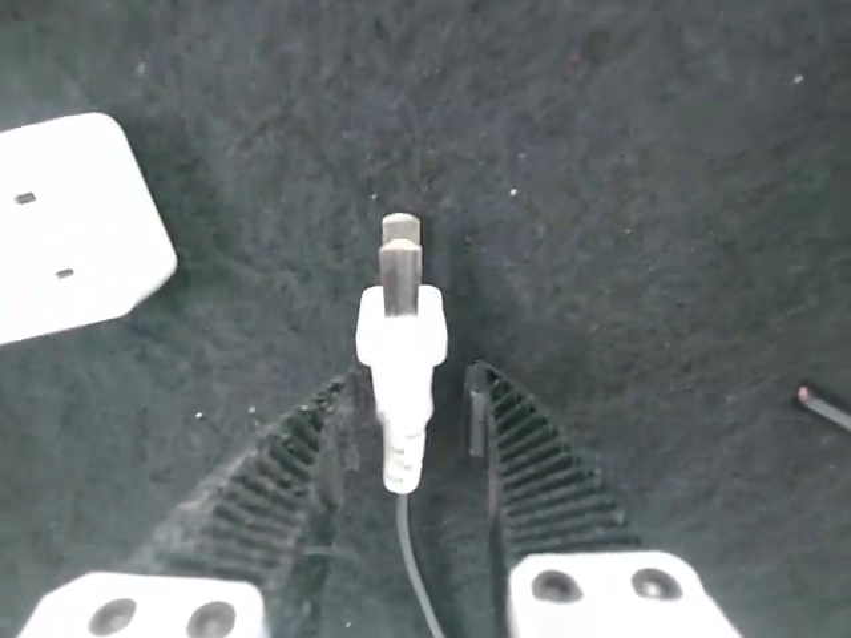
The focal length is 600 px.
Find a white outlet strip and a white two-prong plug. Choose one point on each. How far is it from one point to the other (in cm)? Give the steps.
White outlet strip: pixel (67, 226), depth: about 9.4 cm
White two-prong plug: pixel (400, 334), depth: about 10.2 cm
Difference in the image plane: about 5.4 cm
Depth difference = 10.2 - 9.4 = 0.8 cm
Straight-line distance = sqrt(difference in the image plane^2 + depth difference^2) = sqrt(5.4^2 + 0.8^2) = 5.5 cm
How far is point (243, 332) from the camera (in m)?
0.120
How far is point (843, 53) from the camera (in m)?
0.096
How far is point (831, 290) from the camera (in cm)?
11.4
